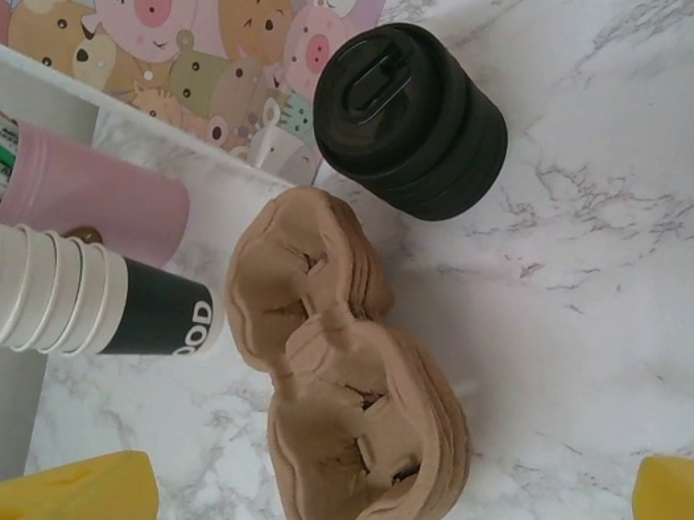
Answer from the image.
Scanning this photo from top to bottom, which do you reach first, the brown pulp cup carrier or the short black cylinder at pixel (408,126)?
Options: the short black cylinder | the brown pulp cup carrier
the short black cylinder
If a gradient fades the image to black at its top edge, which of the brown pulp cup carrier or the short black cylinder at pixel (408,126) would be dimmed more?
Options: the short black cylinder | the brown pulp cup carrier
the short black cylinder
